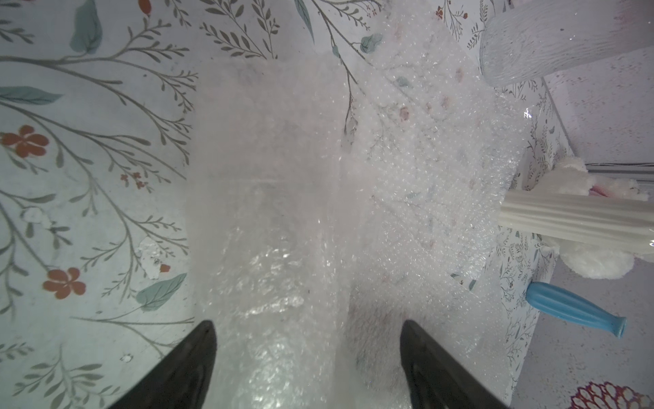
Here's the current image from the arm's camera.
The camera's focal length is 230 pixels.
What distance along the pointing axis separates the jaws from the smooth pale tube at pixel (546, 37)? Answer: ~24.2 cm
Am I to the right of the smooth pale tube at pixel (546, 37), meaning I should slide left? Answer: no
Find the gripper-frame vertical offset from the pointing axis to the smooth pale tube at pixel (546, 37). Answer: 12.7 cm up
